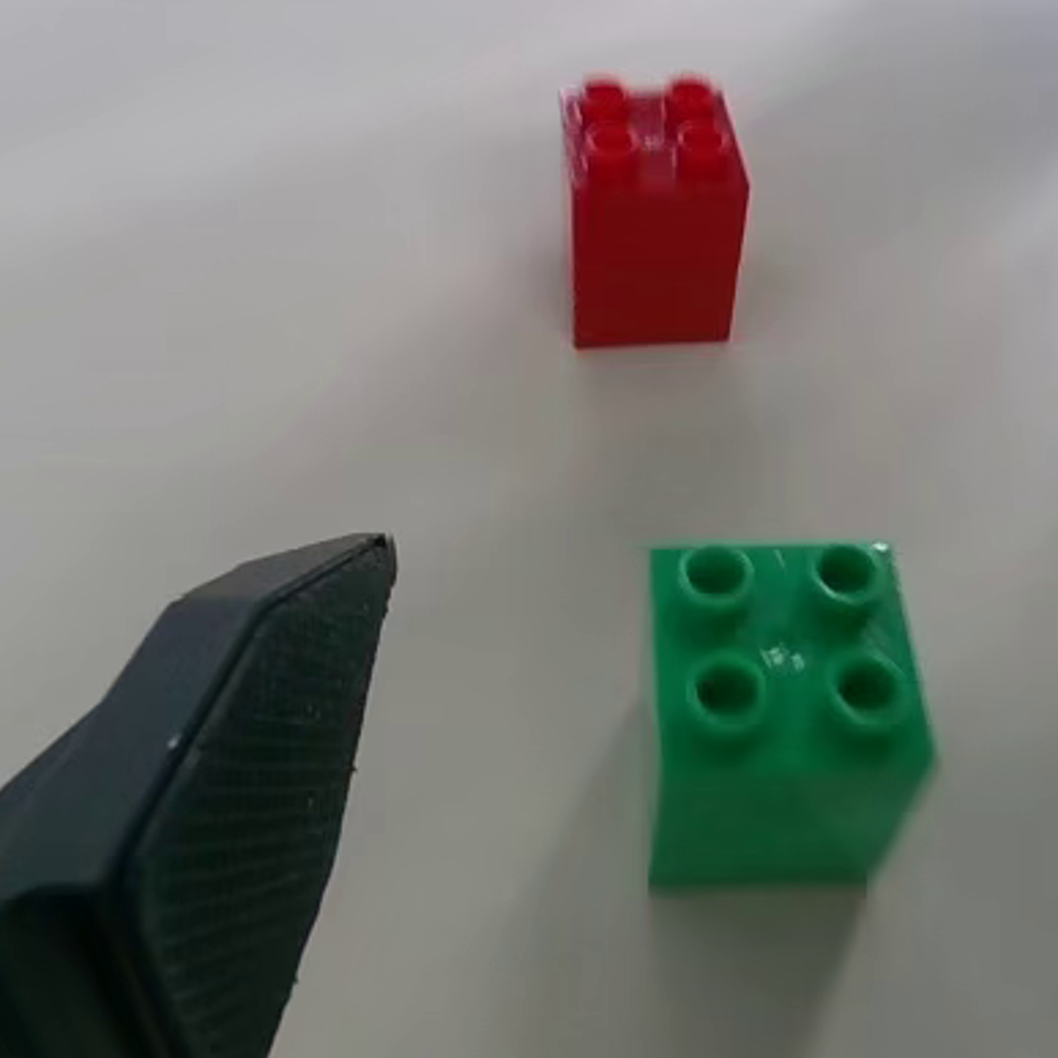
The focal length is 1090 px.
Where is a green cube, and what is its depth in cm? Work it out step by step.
Position in the image: (785, 709)
Endpoints: (654, 714), (925, 714)
Span in the image = 925 - 654 = 271 px
True span ≈ 3.0 cm
Distance from the camera = focal length × true span / span in the image = 1090 × 3.0 / 271 = 12.1 cm
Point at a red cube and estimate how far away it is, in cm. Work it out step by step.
Position in the image: (654, 209)
Endpoints: (653, 88), (664, 342)
Span in the image = √((664 - 653)² + (342 - 88)²) = 254 px
True span ≈ 4.9 cm
Distance from the camera = focal length × true span / span in the image = 1090 × 4.9 / 254 = 21.0 cm
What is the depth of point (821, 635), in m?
0.128
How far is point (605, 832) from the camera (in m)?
0.149
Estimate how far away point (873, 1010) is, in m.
0.136
